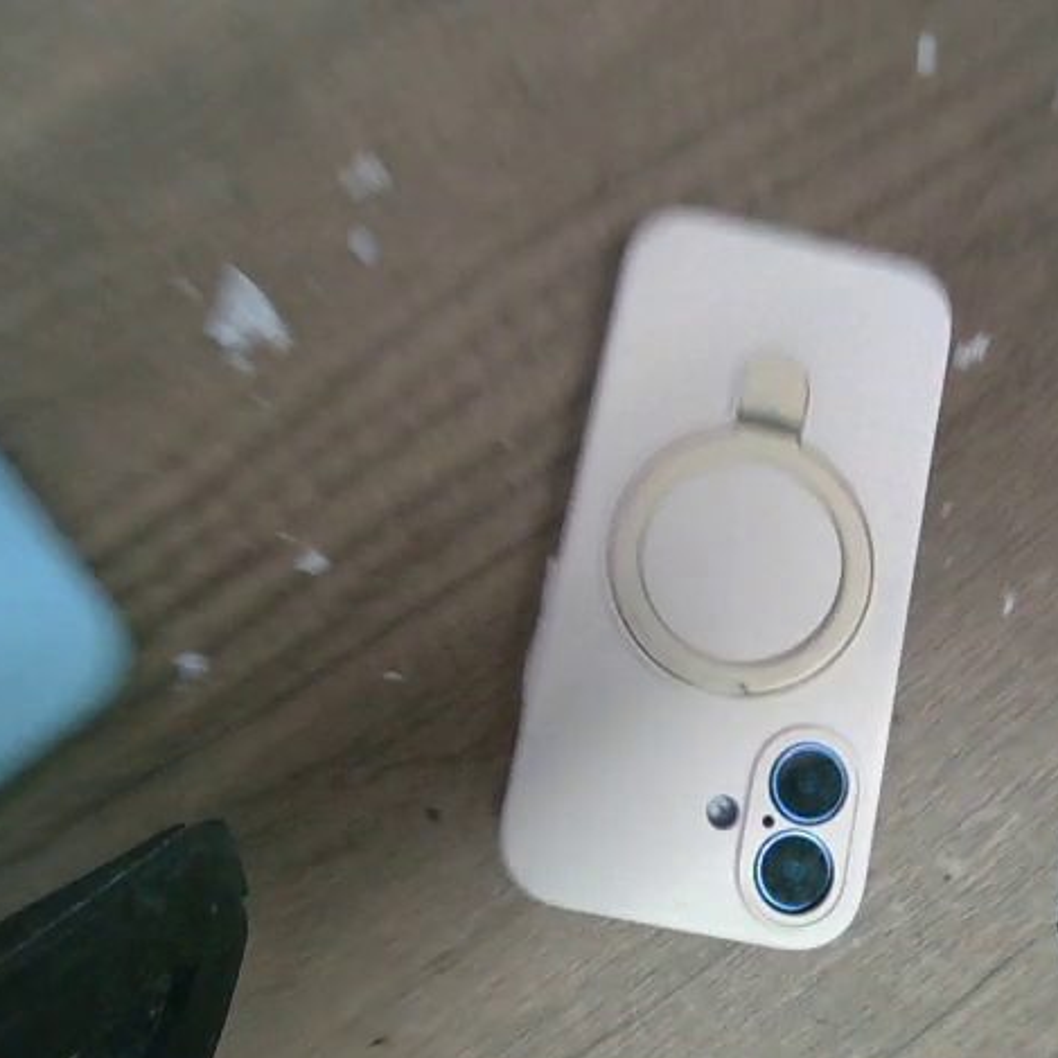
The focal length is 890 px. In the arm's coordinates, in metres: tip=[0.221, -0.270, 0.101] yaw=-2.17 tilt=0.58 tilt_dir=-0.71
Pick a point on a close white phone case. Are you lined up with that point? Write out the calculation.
Close white phone case: pixel (718, 644)
Going straight down, the gripper lands at: (618, 780)
Error right in the image ≈ 0.021 m
Error up in the image ≈ 0.028 m
Image right, in the arm's axes = (cos(yaw), sin(yaw)) = (cos(-2.17), sin(-2.17)) = (-0.564, -0.826)
Image up, in the arm's axes = (-sin(yaw), cos(yaw)) = (0.826, -0.564)
Move = error right × image right + error up × image up = 0.021 × (-0.564, -0.826) + 0.028 × (0.826, -0.564) = (0.011, -0.033) m
New position = tip + move = (0.221, -0.270) + (0.011, -0.033) = (0.232, -0.303) m
Length of the move = √(0.011² + (-0.033)²) = 0.035 m
Lined up (within 0.02 m)? 0.035 ≥ 0.02, so no
